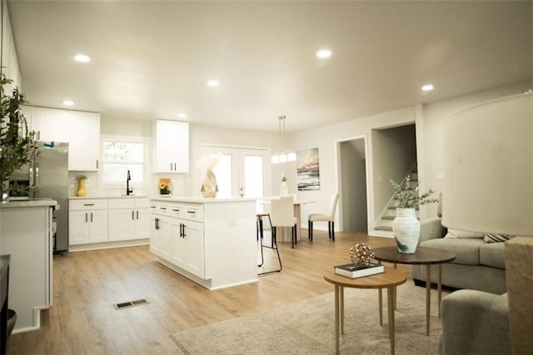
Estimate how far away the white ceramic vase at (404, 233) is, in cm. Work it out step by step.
Endpoints: (406, 208), (406, 253)
True span ~ 34.3 cm
Apparent span = 253 - 208 = 45 px
Focal length ~ 330 px
Depth = focal length * true span / apparent span = 330 * 34.3 / 45 = 251.5 cm
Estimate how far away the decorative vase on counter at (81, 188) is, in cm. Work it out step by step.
Endpoints: (81, 177), (81, 196)
True span ~ 36.5 cm
Apparent span = 196 - 177 = 19 px
Depth = focal length * true span / apparent span = 330 * 36.5 / 19 = 633.9 cm
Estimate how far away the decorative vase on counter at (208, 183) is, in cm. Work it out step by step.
Endpoints: (209, 169), (209, 197)
True span ~ 33.6 cm
Apparent span = 197 - 169 = 28 px
Depth = focal length * true span / apparent span = 330 * 33.6 / 28 = 396.0 cm
